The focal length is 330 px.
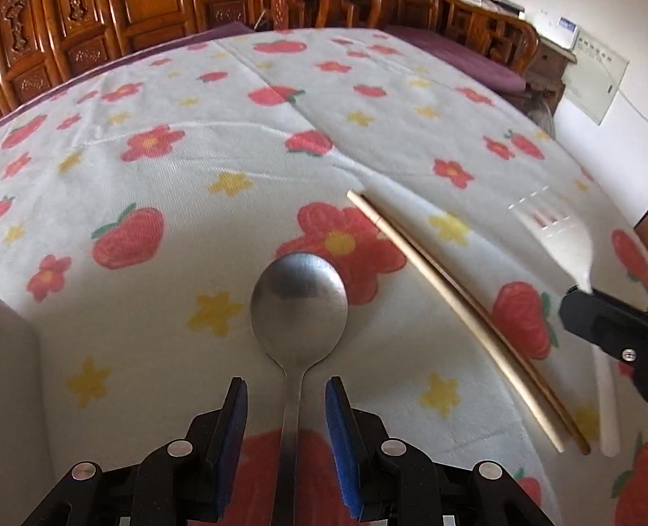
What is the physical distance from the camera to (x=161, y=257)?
6.39 inches

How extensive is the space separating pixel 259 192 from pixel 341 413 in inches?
5.76

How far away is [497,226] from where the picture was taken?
20.4 cm

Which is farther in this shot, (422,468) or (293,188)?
(293,188)

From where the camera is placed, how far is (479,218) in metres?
0.206

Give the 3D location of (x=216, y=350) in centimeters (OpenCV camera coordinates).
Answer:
(-4.8, 3.8, 13.5)

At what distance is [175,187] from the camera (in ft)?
0.645

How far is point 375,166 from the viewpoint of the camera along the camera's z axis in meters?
0.223

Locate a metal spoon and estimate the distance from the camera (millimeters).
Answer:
(299,312), 138 millimeters

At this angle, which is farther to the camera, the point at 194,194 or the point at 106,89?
the point at 106,89

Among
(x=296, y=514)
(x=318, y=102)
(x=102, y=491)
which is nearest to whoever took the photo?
(x=102, y=491)

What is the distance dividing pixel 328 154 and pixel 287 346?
14.9 centimetres

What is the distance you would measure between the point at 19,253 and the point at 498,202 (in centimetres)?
35.5

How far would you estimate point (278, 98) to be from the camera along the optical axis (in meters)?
0.281

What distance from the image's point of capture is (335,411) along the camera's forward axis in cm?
9.3

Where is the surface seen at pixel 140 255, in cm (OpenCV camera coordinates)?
(-10.2, -0.7, 16.2)

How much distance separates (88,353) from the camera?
125mm

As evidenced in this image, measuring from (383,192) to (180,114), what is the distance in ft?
0.650
